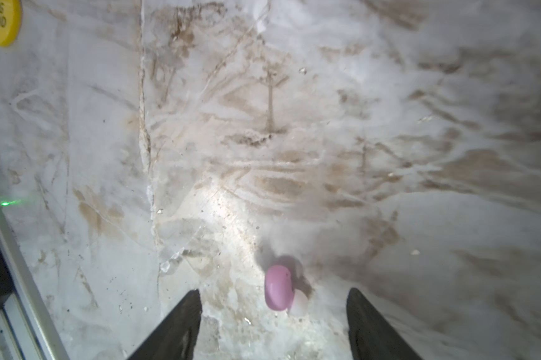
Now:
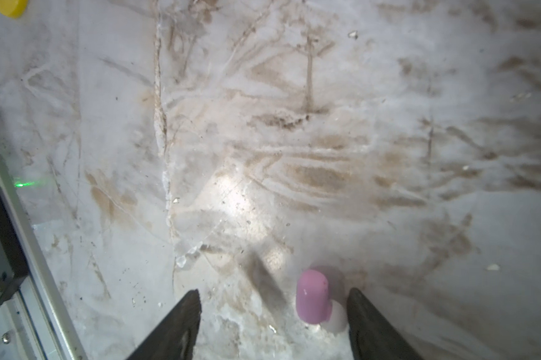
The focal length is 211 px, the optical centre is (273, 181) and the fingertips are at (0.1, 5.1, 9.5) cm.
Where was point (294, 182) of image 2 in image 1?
[261, 190]
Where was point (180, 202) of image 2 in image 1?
[163, 213]
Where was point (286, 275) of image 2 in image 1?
[258, 272]
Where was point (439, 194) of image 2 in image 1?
[373, 196]
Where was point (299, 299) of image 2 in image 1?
[268, 292]
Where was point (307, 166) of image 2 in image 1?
[272, 177]
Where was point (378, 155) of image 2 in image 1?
[326, 166]
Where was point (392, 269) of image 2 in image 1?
[341, 260]
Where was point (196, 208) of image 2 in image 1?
[178, 218]
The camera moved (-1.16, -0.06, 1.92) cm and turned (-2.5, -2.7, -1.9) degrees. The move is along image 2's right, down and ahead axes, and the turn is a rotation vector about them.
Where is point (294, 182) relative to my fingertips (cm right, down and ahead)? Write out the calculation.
Same point in image 1: (261, 190)
Lens distortion: small
Without the rotation = (261, 190) rotated by (2.5, 2.7, 1.9) degrees = (271, 181)
Parallax in x = 271 - 294 = -23 px
Pixels from centre = 271 - 273 = -2 px
Depth = (focal length · move right - pixels from centre · move ahead) / parallax = (211 · (-1.16) - (-2) · 1.92) / (-23) = (-244.76 - (-3.84)) / (-23) = -240.92 / (-23) = 10.5 cm
Right of the camera = (x - centre x) · depth / focal length = (294 - 273) · 10.5 / 211 = 1.0 cm
Down from the camera = (y - centre y) · depth / focal length = (182 - 181) · 10.5 / 211 = 0.0 cm
From the fingertips = (right, down, depth) - fingertips = (1.0, 0.0, 10.5) - (0.1, 5.1, 9.5) = (0.9, -5.1, 1.0) cm
Would the fingertips close on that exact spot? no
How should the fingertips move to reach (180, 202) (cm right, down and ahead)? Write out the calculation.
Same point in image 1: (163, 213)
Lens distortion: small
Without the rotation = (163, 213) rotated by (2.5, 2.7, 1.9) degrees = (175, 200)
Parallax in x = 175 - 180 = -5 px, too small to triangulate
Depth ≈ 13.1 cm
Right of the camera = (x - centre x) · depth / focal length = (180 - 273) · 13.1 / 211 = -5.8 cm
Down from the camera = (y - centre y) · depth / focal length = (202 - 181) · 13.1 / 211 = 1.3 cm
From the fingertips = (right, down, depth) - fingertips = (-5.8, 1.3, 13.1) - (0.1, 5.1, 9.5) = (-5.9, -3.8, 3.6) cm
Would the fingertips close on that exact spot? no
